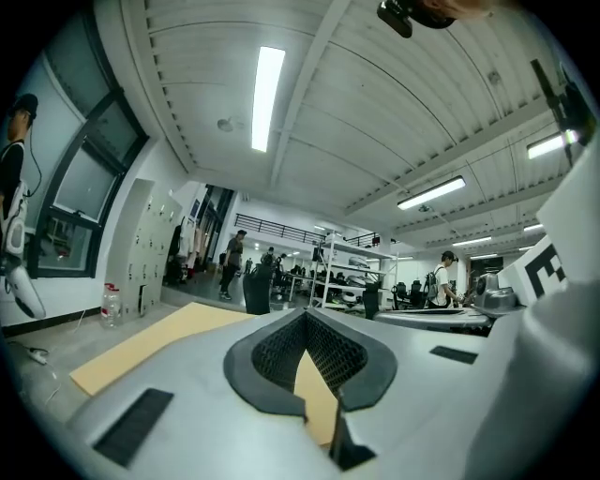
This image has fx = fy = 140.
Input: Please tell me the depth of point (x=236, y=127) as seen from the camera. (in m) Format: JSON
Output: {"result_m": 1.55}
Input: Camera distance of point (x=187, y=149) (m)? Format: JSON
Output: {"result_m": 1.92}
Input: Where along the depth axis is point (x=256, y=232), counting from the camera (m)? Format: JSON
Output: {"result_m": 4.63}
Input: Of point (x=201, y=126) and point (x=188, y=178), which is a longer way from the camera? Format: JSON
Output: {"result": "point (x=188, y=178)"}
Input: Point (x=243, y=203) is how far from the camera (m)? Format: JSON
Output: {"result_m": 4.61}
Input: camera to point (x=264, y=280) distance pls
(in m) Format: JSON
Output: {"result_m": 1.40}
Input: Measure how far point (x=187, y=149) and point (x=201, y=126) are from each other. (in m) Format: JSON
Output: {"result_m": 0.78}
